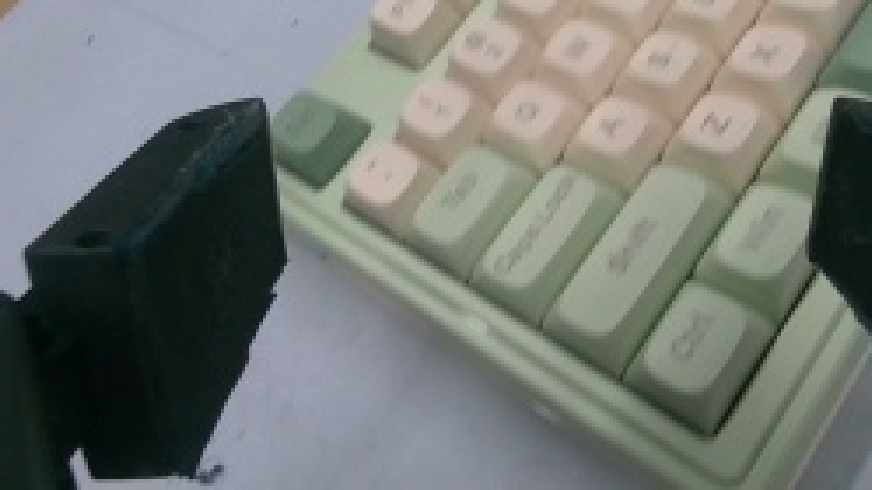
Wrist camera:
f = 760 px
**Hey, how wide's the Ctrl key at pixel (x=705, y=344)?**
0.017 metres.

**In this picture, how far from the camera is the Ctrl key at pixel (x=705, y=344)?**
0.128 metres.

